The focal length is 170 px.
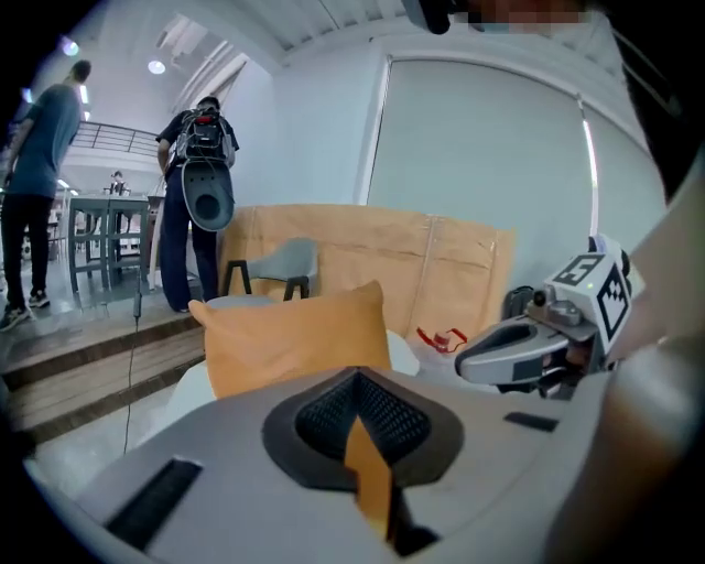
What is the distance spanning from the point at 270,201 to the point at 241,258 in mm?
508

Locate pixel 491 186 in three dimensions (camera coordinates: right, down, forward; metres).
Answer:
(0.834, -0.582, 0.757)

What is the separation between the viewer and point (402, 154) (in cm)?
90.9

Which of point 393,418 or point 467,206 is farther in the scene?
point 467,206

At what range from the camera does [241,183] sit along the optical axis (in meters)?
1.190

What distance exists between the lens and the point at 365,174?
0.940 meters

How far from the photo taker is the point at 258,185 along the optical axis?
1120 millimetres

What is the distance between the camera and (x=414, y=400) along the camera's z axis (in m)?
0.066

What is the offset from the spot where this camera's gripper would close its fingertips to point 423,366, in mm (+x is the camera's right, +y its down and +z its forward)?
(231, 241, 409)

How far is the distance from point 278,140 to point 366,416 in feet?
5.424

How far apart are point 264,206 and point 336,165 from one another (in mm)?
597

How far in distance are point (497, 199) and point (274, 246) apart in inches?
57.54

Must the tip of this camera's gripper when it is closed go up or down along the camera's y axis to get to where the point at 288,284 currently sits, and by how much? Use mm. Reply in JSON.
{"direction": "up", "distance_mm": 43}

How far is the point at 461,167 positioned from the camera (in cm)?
80.3

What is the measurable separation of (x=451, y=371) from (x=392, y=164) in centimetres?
117.9

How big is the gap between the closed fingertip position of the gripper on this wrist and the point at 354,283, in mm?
795

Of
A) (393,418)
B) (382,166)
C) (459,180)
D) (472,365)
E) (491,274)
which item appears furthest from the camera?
(382,166)

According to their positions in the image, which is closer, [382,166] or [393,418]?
[393,418]

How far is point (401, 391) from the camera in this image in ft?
0.244

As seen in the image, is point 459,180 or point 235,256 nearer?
point 459,180

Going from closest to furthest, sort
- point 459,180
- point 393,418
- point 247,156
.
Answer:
point 393,418 < point 459,180 < point 247,156

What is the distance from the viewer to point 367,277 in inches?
34.47

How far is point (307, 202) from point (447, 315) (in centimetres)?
104.4

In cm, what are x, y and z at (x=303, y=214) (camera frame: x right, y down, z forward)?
(-31.8, -42.1, 96.3)

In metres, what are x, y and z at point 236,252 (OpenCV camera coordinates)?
(-0.988, -0.245, 1.205)

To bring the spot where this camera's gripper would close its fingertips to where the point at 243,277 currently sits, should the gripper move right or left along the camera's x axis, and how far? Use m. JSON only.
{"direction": "left", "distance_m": 0.666}

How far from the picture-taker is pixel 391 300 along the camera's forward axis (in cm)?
84.5
